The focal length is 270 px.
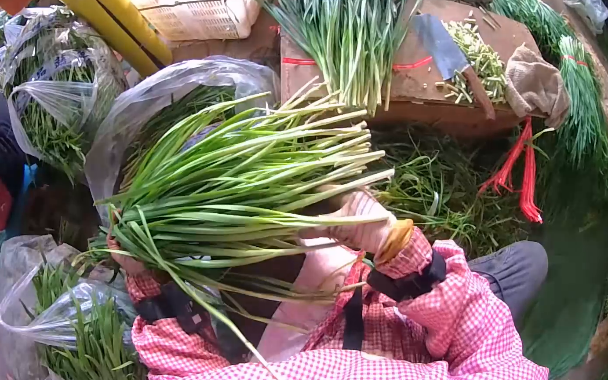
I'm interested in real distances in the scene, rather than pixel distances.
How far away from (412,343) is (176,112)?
0.75m

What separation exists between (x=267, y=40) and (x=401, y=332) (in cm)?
97.1

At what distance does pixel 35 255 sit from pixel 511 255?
40.37 inches

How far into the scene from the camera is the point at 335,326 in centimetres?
33.0

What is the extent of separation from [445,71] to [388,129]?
0.19m

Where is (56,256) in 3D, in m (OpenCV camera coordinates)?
(-0.541, 0.157, 0.396)

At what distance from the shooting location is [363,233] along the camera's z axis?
10.93 inches

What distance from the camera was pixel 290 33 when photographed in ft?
1.69

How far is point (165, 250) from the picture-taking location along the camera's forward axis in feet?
0.95

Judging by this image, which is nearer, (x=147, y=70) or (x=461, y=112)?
(x=461, y=112)

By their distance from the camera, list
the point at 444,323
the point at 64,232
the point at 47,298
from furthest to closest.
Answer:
the point at 64,232 > the point at 47,298 > the point at 444,323

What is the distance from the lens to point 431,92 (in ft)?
1.57

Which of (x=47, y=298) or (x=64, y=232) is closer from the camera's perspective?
(x=47, y=298)

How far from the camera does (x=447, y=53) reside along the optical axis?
489 millimetres

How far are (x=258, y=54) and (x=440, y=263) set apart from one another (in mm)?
864

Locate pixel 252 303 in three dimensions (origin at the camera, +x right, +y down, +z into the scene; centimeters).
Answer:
(-6.4, 14.7, 32.2)

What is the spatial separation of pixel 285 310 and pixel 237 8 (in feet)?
2.79

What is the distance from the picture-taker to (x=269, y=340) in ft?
1.06

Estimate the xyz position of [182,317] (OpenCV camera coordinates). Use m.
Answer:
(-0.144, 0.158, 0.281)

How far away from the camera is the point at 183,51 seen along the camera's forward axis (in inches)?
35.25

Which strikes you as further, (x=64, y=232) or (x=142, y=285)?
(x=64, y=232)

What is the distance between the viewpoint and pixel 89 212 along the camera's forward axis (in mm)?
834

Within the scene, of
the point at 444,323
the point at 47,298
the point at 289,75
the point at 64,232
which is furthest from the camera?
the point at 64,232
